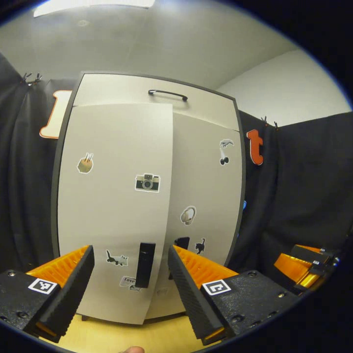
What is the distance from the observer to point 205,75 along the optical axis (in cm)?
152.1

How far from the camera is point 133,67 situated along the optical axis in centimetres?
121.5

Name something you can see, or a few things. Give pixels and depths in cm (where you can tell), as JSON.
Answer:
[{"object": "pale wooden floor", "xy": [124, 338]}, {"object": "white shoe cabinet", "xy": [152, 98], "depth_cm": 39.3}, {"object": "black handle", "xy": [145, 264]}]

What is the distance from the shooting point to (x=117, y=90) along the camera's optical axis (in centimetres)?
35.6

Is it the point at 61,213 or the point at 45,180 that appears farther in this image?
the point at 45,180

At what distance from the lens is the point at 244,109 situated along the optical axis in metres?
1.304

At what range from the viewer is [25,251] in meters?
0.406

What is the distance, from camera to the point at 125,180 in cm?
27.0

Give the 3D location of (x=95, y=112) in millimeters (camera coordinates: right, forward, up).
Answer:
(-173, 292, 169)

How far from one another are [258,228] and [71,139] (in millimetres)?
1195

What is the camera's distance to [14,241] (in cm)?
36.7

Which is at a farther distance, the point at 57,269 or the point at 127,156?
the point at 127,156

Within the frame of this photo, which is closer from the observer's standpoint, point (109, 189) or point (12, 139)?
point (109, 189)

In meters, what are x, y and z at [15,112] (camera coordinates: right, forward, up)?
(-0.738, 0.384, 0.378)

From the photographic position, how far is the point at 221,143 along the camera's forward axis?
40.4 centimetres

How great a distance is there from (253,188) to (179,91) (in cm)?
77.6

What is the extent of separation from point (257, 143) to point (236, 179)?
0.701 meters

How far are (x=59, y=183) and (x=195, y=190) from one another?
1.014 feet
